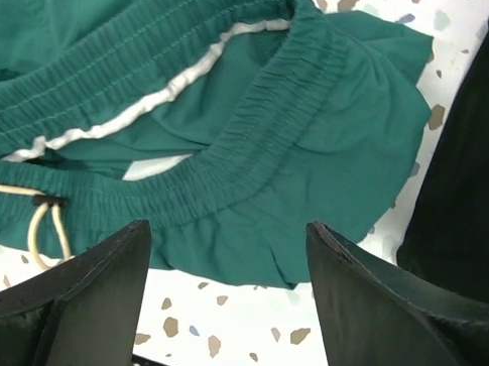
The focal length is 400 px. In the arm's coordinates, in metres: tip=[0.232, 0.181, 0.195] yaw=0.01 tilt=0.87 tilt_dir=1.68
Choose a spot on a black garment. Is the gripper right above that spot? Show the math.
Black garment: pixel (474, 242)
Where the gripper would land: (250, 203)
Error right in the image ≈ 0.159 m
Error up in the image ≈ -0.027 m
Image right, in the arm's axes = (cos(yaw), sin(yaw)) = (cos(0.01), sin(0.01)) = (1.000, 0.010)
Image up, in the arm's axes = (-sin(yaw), cos(yaw)) = (-0.010, 1.000)
Move = error right × image right + error up × image up = 0.159 × (1.000, 0.010) + (-0.027) × (-0.010, 1.000) = (0.159, -0.025) m
Target = tip + move = (0.232, 0.181) + (0.159, -0.025) = (0.391, 0.156) m
Length of the move = √(0.159² + (-0.025)²) = 0.161 m
Lined up (within 0.02 m)? 0.161 ≥ 0.02, so no
